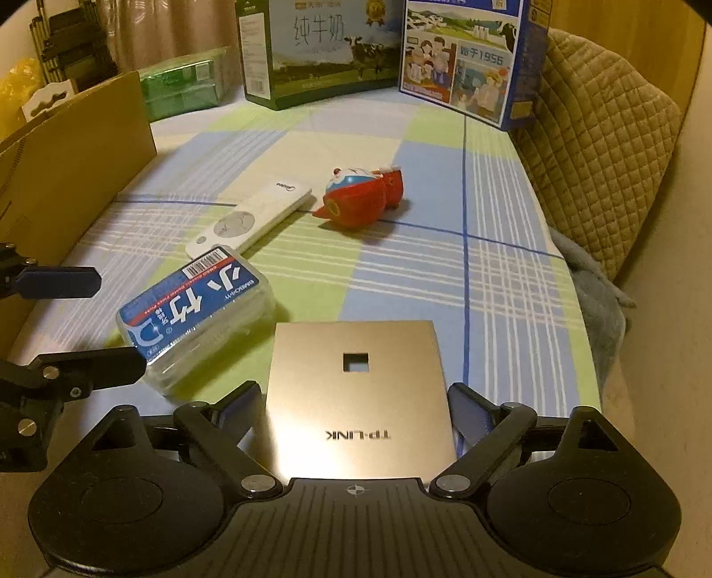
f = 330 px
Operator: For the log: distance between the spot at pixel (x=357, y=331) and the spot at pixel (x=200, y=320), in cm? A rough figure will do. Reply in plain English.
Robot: The real-world distance between the spot at pixel (x=357, y=331) and the spot at pixel (x=200, y=320) is approximately 8 centimeters.
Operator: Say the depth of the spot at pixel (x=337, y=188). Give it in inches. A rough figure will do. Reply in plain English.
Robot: The spot at pixel (x=337, y=188) appears at a camera distance of 9 inches.
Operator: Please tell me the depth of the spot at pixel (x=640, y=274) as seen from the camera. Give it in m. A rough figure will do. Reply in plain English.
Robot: In camera coordinates, the spot at pixel (x=640, y=274) has a depth of 0.59 meters.
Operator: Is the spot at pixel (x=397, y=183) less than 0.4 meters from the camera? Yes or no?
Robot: yes
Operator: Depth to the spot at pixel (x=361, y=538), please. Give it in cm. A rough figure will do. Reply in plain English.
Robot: The spot at pixel (x=361, y=538) sits 4 centimeters from the camera.
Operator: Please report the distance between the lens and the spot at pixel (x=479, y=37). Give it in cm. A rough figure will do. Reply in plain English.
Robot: From where the picture was taken, the spot at pixel (x=479, y=37) is about 34 centimeters away.
